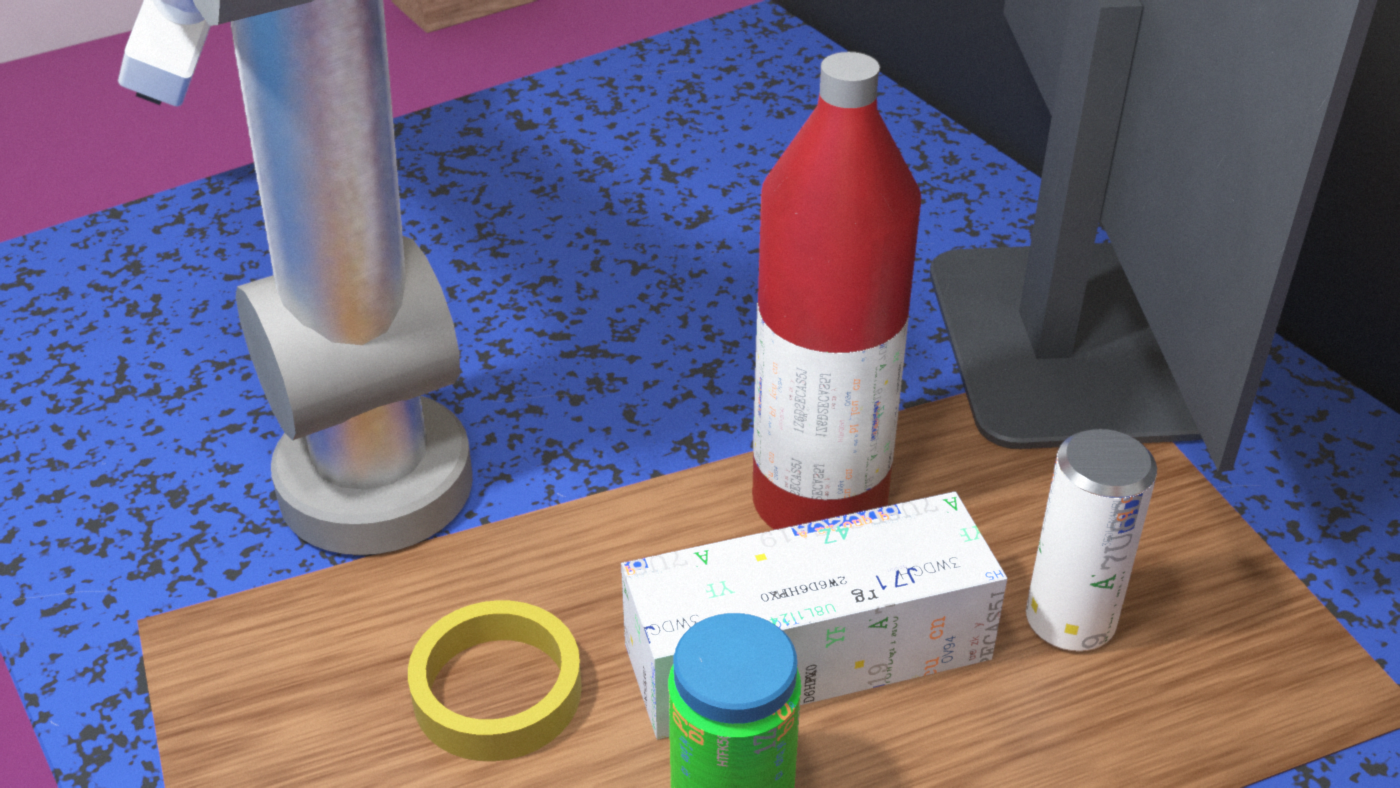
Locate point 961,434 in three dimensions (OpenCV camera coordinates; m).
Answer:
(0.177, 0.027, 1.057)

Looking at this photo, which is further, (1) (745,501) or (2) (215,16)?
(1) (745,501)

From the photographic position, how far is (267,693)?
2.925 feet

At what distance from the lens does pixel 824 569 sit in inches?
34.17

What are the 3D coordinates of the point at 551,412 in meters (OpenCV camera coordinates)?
(-0.102, 0.013, 1.077)

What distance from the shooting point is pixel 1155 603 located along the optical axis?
3.094 ft

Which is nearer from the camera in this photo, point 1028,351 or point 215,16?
point 215,16

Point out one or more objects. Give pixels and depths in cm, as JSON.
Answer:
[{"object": "monitor", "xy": [1177, 205], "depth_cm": 88.9}, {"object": "bottle", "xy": [832, 306], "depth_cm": 85.7}]

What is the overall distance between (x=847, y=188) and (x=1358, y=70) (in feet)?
1.344

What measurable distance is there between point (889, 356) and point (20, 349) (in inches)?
25.31

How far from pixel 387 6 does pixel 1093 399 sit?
82.71 inches

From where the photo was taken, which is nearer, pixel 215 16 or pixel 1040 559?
pixel 215 16

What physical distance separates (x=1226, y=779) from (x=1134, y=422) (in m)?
0.279

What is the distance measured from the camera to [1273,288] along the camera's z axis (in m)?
0.767

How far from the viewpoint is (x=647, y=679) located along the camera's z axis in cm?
85.8

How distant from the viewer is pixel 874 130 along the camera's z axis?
0.820 meters

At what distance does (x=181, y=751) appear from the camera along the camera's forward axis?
33.91 inches

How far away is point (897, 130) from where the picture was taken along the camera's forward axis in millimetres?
1356
